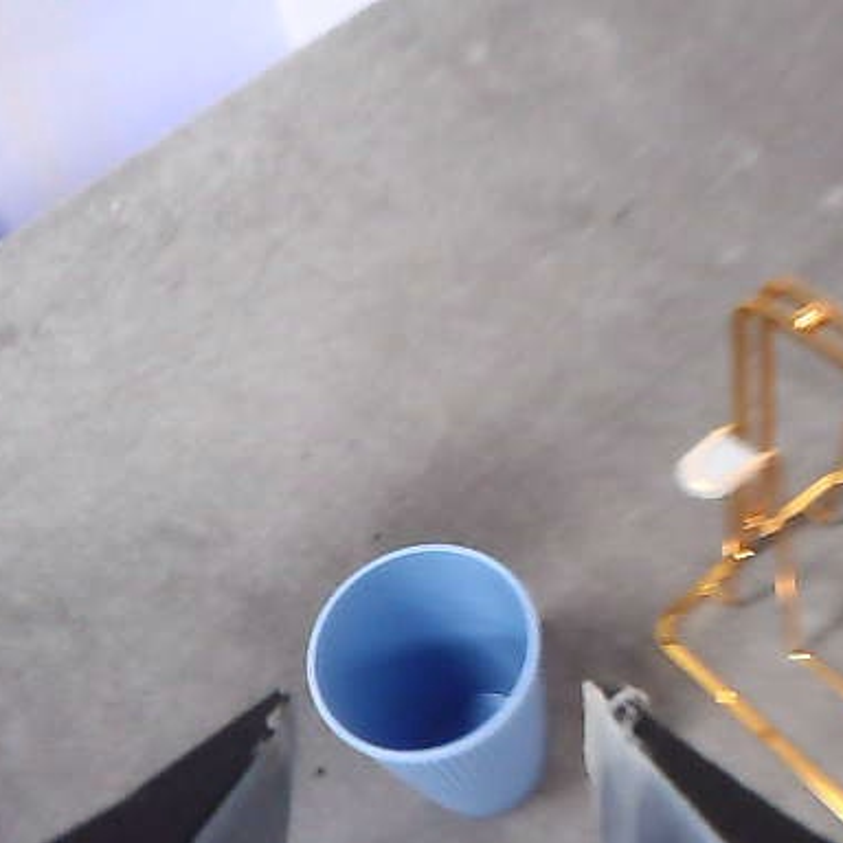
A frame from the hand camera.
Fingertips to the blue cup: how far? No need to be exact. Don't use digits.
Eleven inches.
